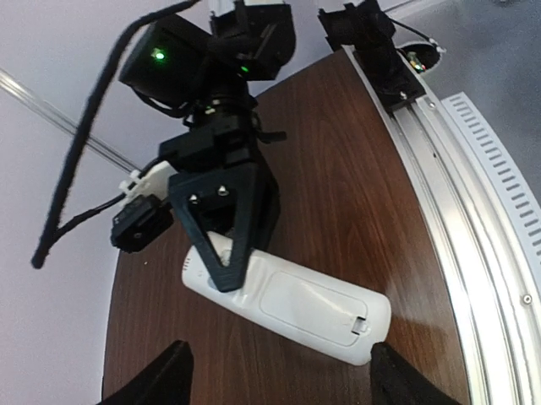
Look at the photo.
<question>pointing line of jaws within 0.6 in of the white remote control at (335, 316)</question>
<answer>No.</answer>
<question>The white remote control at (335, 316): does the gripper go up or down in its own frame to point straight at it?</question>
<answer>Down.</answer>
